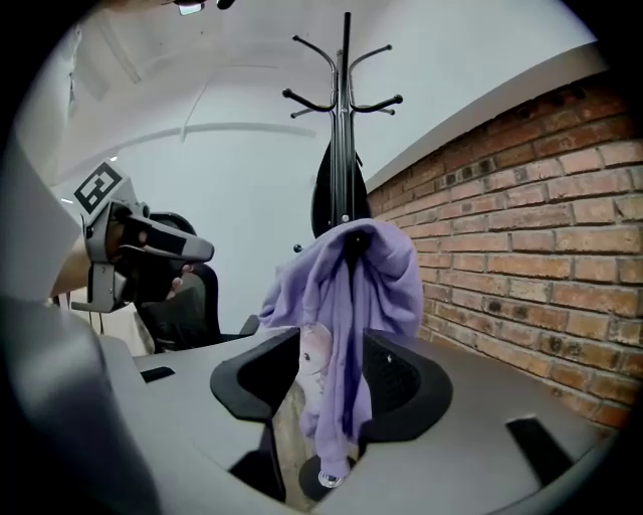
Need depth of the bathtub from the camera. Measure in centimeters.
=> no bathtub in this image
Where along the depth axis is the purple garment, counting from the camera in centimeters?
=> approx. 13.7 cm
